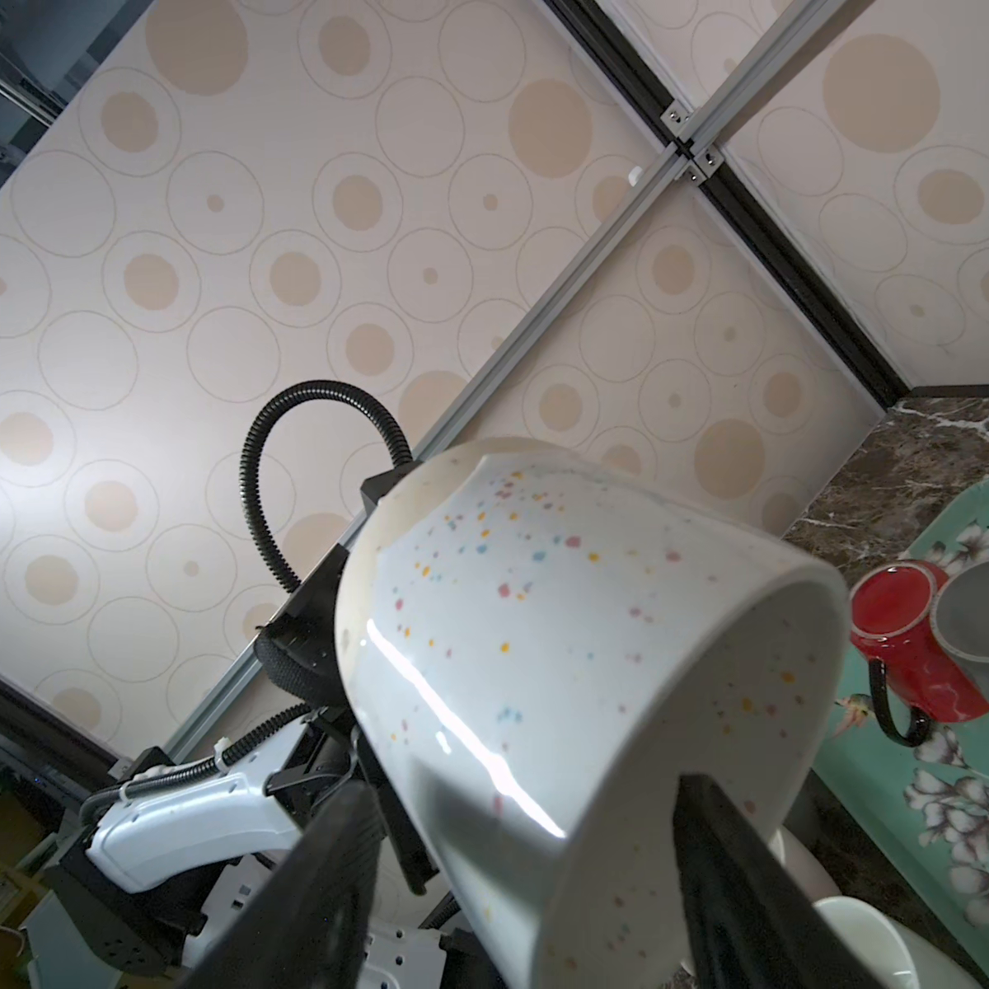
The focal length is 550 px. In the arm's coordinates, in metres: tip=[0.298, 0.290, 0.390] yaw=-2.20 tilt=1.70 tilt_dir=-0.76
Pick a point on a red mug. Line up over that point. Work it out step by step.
Red mug: pixel (910, 633)
Where the gripper would land: below the image
Error right in the image ≈ 0.103 m
Error up in the image ≈ 0.273 m
Image right, in the arm's axes = (cos(yaw), sin(yaw)) = (cos(-2.20), sin(-2.20)) = (-0.589, -0.808)
Image up, in the arm's axes = (-sin(yaw), cos(yaw)) = (0.808, -0.589)
Move = error right × image right + error up × image up = 0.103 × (-0.589, -0.808) + 0.273 × (0.808, -0.589) = (0.160, -0.244) m
Goal = tip + move = (0.298, 0.290) + (0.160, -0.244) = (0.458, 0.046) m
Length of the move = √(0.160² + (-0.244)²) = 0.292 m
Already lined up (within 0.02 m)? 0.292 ≥ 0.02, so no
